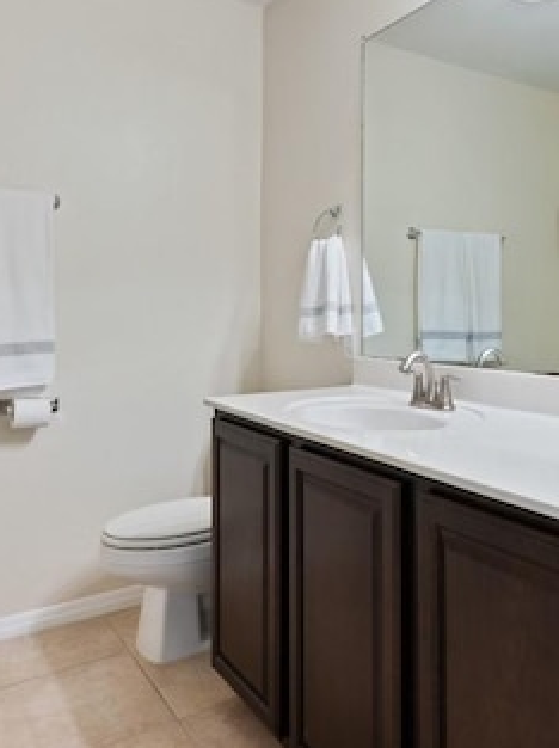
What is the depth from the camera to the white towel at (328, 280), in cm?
228.1
